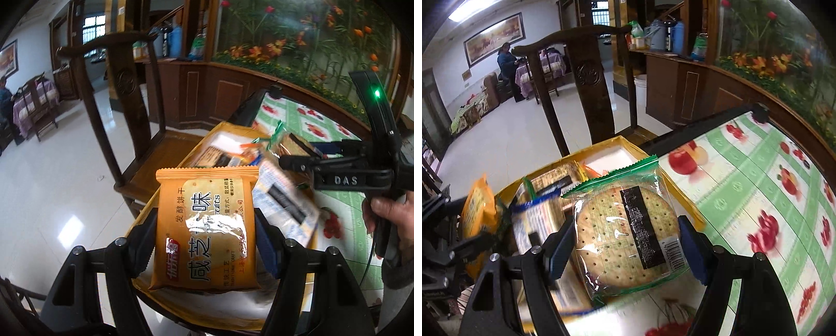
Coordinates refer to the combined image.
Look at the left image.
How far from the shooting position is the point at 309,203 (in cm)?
15.6

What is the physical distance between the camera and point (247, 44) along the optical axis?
98.3cm

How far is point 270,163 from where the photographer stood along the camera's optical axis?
6.32 inches

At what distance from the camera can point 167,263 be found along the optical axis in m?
0.086

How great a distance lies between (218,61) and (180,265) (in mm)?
1499

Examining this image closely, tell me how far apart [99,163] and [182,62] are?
3.816 feet

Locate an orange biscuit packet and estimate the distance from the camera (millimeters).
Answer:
(206,227), 97 millimeters

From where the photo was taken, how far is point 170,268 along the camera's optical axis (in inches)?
3.32

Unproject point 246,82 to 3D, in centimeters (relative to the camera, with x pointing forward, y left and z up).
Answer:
(116.7, -35.3, 75.2)

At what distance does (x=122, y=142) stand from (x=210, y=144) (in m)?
1.456

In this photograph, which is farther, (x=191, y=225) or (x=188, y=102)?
(x=188, y=102)

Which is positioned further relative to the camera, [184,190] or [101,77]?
[101,77]

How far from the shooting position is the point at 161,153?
658mm

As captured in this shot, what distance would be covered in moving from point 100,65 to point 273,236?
444.5cm

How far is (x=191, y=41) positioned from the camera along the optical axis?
109.7 cm

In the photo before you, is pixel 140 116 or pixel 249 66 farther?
pixel 249 66

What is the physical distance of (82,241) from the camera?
732 mm

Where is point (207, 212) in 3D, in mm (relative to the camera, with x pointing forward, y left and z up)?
(102, -2, -27)
